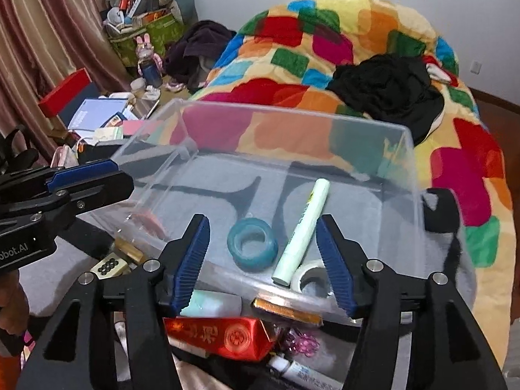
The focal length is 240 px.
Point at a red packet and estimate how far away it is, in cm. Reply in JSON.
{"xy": [224, 332], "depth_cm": 10.3}
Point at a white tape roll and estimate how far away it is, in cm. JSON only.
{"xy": [313, 281], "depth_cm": 16.5}
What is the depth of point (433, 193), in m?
0.225
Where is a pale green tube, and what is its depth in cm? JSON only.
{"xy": [303, 233], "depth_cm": 18.3}
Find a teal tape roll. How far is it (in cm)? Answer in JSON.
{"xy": [252, 243], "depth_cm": 20.0}
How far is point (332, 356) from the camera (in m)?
0.122
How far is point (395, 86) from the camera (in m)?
0.493
